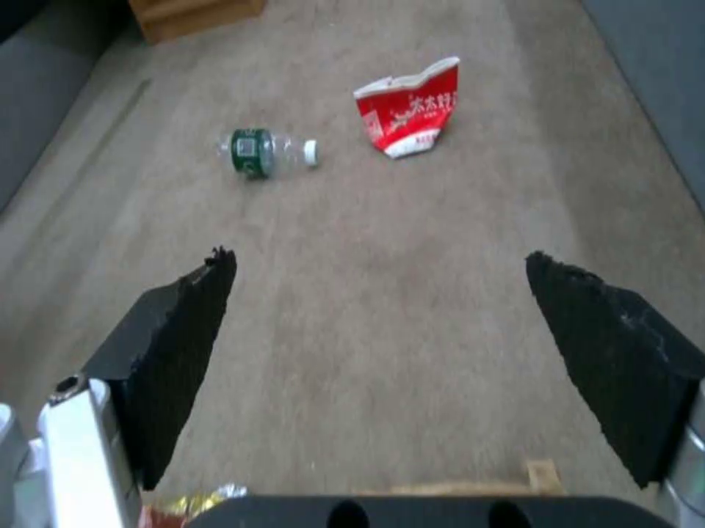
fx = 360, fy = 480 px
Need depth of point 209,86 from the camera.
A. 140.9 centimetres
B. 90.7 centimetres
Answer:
B.
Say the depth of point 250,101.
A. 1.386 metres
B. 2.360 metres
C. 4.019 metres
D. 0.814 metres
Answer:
D.
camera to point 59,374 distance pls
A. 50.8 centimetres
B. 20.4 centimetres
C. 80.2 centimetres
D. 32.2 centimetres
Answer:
A.
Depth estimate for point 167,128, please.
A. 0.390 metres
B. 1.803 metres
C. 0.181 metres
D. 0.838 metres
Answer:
D.
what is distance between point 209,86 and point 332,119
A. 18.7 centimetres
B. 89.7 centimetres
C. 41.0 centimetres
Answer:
C.
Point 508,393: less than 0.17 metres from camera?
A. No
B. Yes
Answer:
A.
